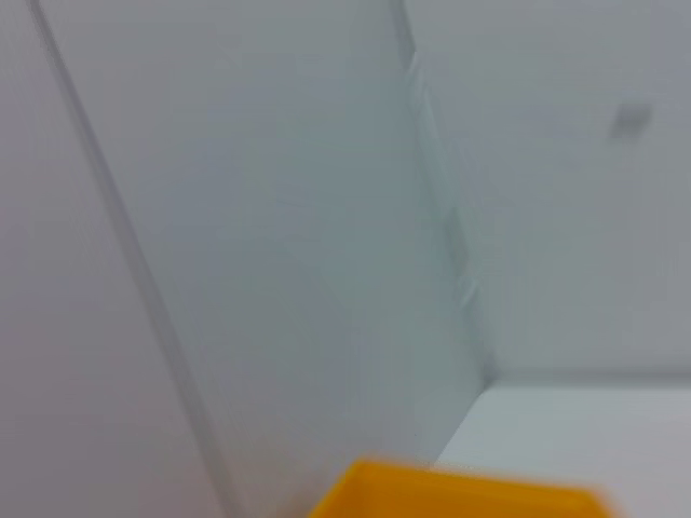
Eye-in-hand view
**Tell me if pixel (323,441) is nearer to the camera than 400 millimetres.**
nope

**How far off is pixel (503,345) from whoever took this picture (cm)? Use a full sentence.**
Relative to the camera, pixel (503,345) sits at a depth of 75.1 centimetres.

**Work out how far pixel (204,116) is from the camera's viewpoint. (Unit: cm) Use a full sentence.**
From the viewpoint of this photo, pixel (204,116) is 48.0 centimetres away.

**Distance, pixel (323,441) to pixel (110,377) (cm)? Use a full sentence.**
In the real scene, pixel (323,441) and pixel (110,377) are separated by 22.1 centimetres, point to point.

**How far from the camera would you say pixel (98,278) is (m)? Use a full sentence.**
Relative to the camera, pixel (98,278) sits at a depth of 0.405 metres.

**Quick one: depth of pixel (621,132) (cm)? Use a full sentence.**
Along the camera's viewing axis, pixel (621,132) is 61.1 centimetres out.

